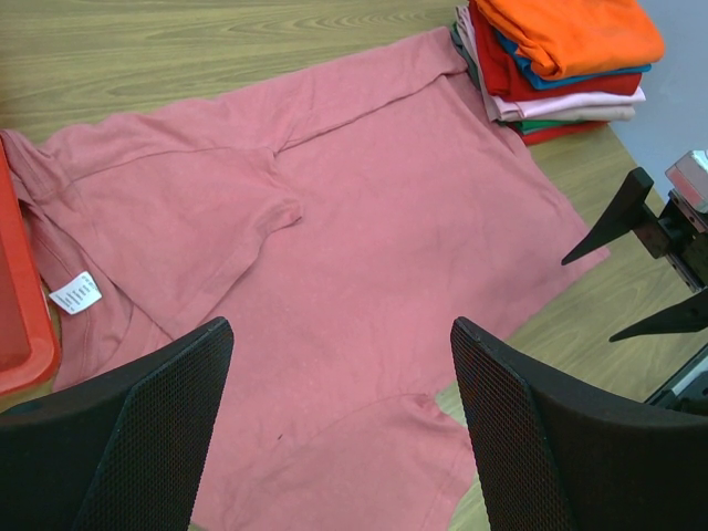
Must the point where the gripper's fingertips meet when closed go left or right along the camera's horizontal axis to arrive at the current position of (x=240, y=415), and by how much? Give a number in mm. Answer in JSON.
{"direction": "left", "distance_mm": 92}

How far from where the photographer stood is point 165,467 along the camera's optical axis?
100 millimetres

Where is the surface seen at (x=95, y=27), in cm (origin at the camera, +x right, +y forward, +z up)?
(-28.4, 46.5, 26.5)

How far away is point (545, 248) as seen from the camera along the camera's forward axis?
575 millimetres

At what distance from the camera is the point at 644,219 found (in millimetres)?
413

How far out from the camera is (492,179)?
1.929ft

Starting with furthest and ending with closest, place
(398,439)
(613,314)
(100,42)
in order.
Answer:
(613,314)
(100,42)
(398,439)

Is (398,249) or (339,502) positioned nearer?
(339,502)

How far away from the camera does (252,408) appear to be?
369mm

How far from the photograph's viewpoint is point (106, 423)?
0.077 meters

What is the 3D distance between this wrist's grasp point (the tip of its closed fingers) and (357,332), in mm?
286

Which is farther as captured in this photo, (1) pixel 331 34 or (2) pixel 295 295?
(1) pixel 331 34

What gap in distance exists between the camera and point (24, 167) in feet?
1.188

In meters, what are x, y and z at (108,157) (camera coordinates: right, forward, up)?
(-0.234, 0.404, 0.107)

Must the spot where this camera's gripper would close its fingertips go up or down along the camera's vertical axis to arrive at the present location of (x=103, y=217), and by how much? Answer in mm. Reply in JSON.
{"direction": "up", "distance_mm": 67}

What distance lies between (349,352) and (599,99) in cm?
52.0

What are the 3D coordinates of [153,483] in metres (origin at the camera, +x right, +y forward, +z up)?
(-0.045, 0.094, -0.047)

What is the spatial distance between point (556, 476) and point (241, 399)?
0.334m

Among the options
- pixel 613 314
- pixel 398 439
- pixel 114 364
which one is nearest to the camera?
pixel 114 364

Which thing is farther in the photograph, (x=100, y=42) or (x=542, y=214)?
(x=542, y=214)

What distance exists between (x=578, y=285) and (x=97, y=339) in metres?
0.552

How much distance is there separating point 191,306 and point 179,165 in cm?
15.0

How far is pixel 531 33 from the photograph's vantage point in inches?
21.35

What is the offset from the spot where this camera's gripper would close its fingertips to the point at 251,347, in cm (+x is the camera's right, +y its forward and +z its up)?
(-8.8, 24.0, -5.1)

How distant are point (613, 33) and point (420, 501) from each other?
2.067ft

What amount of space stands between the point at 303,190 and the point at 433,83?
11.50 inches

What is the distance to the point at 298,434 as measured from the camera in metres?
0.374
